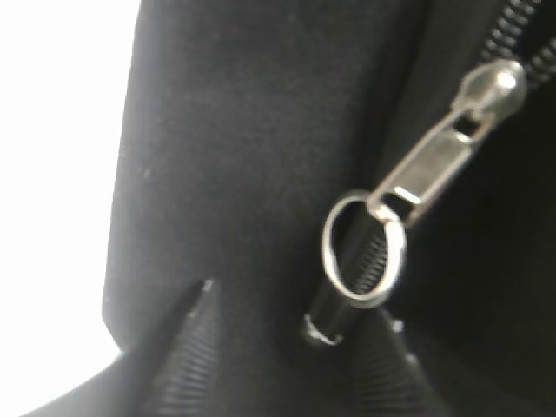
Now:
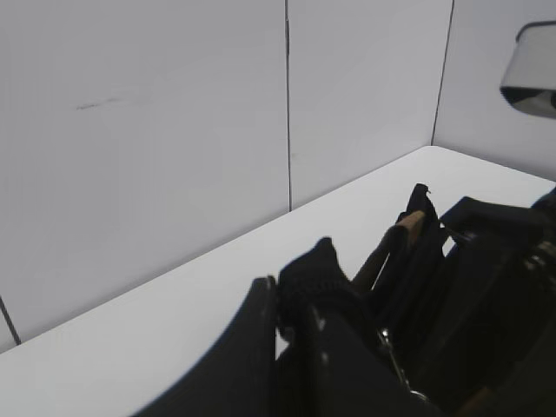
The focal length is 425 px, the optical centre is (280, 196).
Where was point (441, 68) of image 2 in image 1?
out of view
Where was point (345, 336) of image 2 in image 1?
on the gripper
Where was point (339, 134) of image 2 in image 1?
out of view
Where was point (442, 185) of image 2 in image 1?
out of view
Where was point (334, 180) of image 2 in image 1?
out of view
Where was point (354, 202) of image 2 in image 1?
out of view
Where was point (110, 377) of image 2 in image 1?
out of view
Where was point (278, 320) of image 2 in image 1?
on the gripper
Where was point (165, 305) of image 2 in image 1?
out of view
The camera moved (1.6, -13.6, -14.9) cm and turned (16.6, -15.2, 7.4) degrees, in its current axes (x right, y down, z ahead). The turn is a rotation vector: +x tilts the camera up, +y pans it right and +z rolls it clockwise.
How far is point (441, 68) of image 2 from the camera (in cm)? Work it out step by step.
In image 1: out of view, so can't triangulate
Depth by eye ≈ 78.8 cm
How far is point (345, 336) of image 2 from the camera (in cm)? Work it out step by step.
In image 1: it moves with the camera, so can't triangulate
Depth by eye ≈ 8.6 cm
